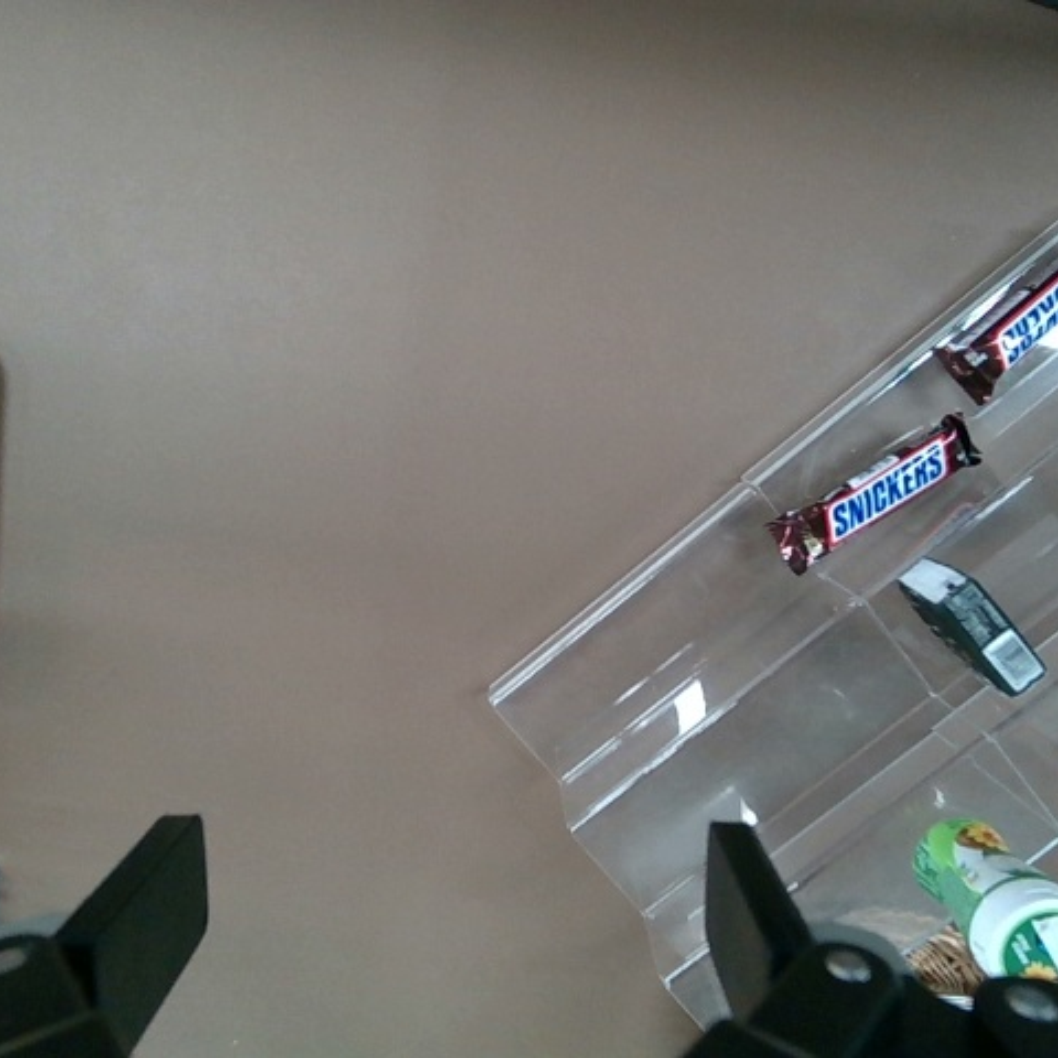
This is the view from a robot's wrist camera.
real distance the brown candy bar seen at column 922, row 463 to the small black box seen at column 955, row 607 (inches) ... 4
